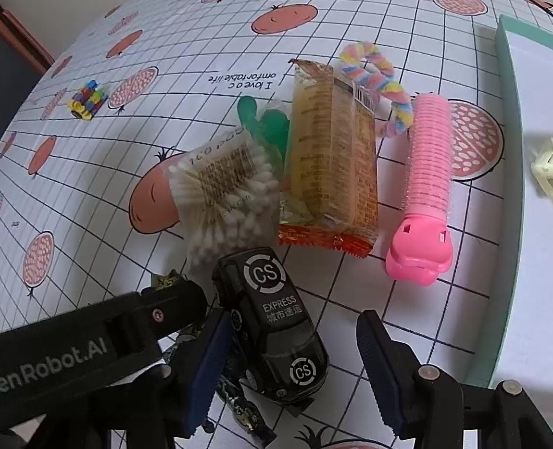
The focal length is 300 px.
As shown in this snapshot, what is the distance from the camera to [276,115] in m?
0.158

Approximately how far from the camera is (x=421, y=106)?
5.60 inches

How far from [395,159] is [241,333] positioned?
0.126 m

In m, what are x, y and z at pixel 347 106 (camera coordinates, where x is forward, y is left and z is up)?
(0.132, -0.034, 0.057)

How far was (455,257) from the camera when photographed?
5.13 inches

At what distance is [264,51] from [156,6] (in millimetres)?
374

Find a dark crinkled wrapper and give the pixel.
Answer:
(245, 416)

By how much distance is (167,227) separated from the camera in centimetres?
18.8

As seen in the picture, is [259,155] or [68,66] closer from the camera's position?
[259,155]

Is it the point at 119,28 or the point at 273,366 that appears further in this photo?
the point at 119,28

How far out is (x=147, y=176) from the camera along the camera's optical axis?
214 millimetres

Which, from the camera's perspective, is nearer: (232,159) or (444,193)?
(444,193)

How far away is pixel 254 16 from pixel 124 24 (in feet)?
1.143

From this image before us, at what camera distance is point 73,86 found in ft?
1.222

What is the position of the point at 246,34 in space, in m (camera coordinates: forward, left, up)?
(0.258, 0.033, 0.195)

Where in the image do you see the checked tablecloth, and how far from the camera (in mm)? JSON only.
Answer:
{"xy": [103, 167], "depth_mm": 240}

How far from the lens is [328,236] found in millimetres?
125

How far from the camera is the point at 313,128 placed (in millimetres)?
127

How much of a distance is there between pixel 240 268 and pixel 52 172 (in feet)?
1.025
